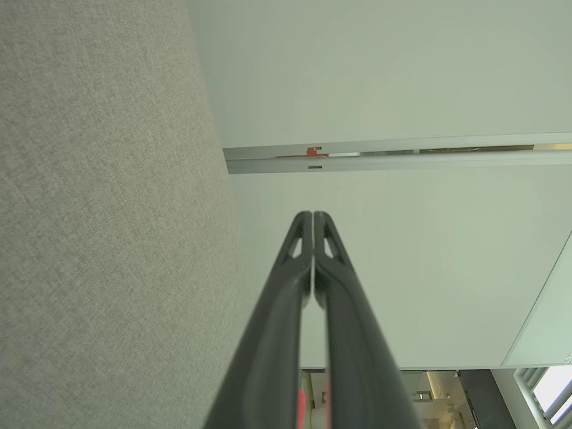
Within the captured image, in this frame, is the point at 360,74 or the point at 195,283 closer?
the point at 195,283

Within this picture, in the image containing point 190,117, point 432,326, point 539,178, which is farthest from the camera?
point 432,326

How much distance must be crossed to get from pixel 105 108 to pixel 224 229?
23.1 cm

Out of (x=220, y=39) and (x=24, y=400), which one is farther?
(x=220, y=39)

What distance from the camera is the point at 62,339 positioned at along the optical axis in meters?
0.17

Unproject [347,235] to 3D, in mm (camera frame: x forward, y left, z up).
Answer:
(842, -179, -59)

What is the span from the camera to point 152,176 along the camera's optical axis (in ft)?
0.80

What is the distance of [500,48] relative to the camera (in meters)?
0.56

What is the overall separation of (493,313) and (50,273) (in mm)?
1182

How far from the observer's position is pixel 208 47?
624 mm

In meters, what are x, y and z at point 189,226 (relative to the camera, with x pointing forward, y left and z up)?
(0.303, 0.098, -0.011)

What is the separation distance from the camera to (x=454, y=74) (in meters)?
0.60

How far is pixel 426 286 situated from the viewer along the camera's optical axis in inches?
36.21

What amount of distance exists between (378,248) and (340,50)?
1.796 ft

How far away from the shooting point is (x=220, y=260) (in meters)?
0.39

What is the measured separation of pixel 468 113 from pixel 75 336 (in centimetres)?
77.9

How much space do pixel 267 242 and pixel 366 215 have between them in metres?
0.31

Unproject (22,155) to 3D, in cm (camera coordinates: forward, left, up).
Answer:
(14.4, 13.0, 2.9)

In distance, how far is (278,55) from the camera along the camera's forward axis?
61.7 cm

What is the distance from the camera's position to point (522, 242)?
792mm

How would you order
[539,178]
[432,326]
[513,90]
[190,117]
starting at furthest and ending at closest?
[432,326], [539,178], [513,90], [190,117]

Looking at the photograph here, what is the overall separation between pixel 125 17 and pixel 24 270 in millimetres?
188
